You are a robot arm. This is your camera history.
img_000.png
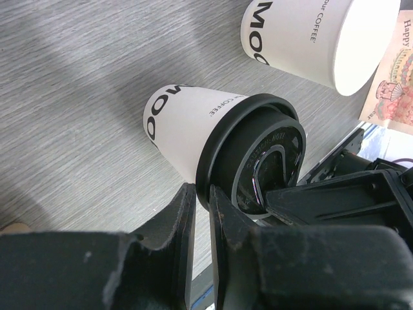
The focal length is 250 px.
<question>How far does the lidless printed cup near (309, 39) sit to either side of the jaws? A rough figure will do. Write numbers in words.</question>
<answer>Right: eight centimetres</answer>
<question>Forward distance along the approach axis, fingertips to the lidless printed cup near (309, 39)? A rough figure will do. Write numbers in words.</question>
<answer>Eleven centimetres</answer>
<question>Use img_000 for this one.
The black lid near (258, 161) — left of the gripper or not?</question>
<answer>No</answer>
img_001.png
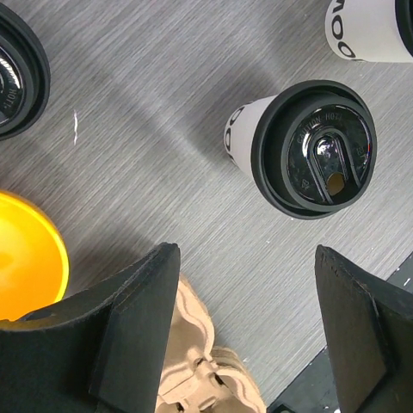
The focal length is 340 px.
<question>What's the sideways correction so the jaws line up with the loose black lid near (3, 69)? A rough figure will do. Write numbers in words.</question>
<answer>Left: fourteen centimetres</answer>
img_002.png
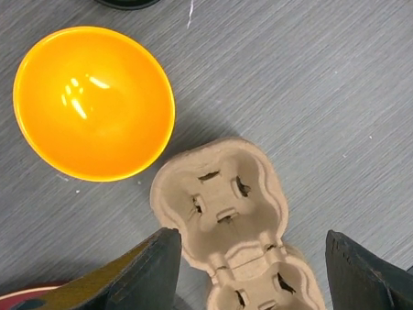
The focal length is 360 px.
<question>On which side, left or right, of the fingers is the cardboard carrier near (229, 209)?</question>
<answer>Left</answer>
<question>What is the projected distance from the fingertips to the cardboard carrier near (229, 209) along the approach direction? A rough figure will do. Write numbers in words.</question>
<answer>Twelve centimetres</answer>
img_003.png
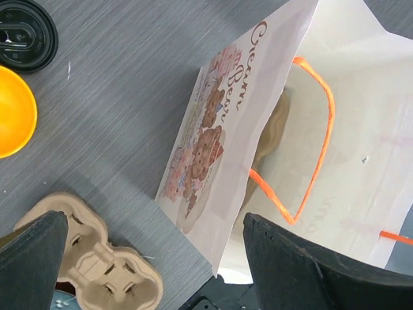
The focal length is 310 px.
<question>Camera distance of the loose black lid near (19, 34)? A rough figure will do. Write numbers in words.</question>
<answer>Thirty-seven centimetres</answer>
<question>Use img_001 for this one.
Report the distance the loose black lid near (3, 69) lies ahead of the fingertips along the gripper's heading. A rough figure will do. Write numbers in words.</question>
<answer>Eleven centimetres</answer>
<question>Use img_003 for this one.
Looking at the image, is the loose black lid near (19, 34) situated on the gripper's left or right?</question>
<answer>Left</answer>
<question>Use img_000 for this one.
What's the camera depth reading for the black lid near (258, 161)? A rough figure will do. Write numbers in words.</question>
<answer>Fifteen centimetres</answer>
